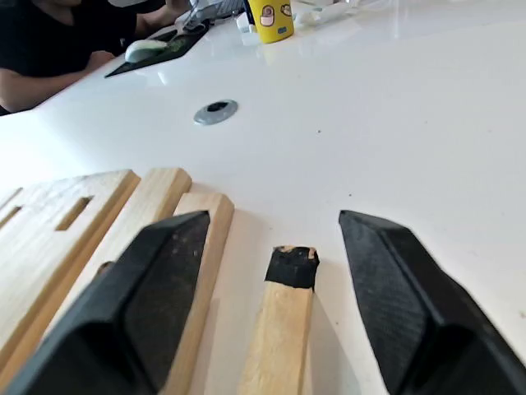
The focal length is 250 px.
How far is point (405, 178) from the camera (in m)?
0.167
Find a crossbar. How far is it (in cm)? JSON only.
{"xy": [288, 329], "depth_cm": 11.0}
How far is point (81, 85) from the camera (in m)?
0.624
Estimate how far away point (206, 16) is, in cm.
80.3
